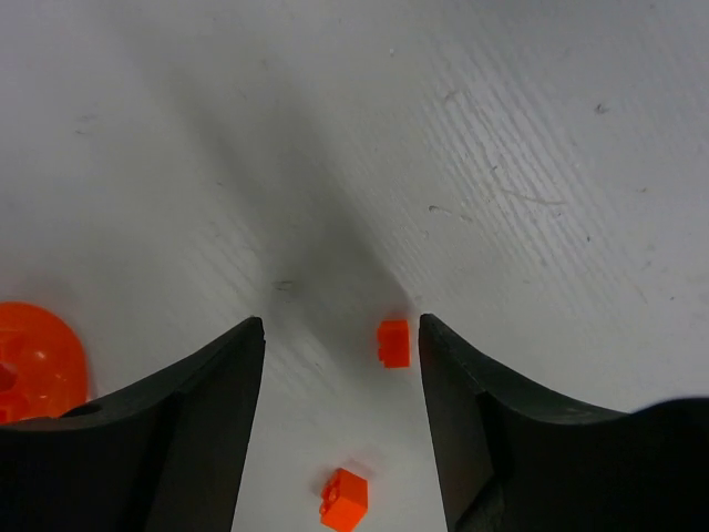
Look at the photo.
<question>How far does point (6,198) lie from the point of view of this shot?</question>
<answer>about 0.151 m</answer>
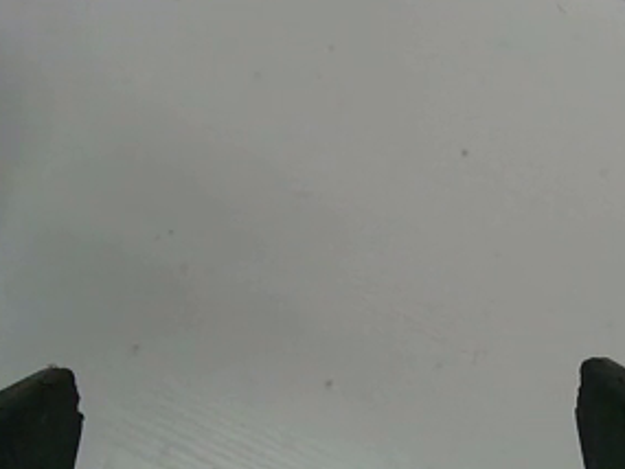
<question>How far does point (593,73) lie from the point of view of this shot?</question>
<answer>about 0.516 m</answer>
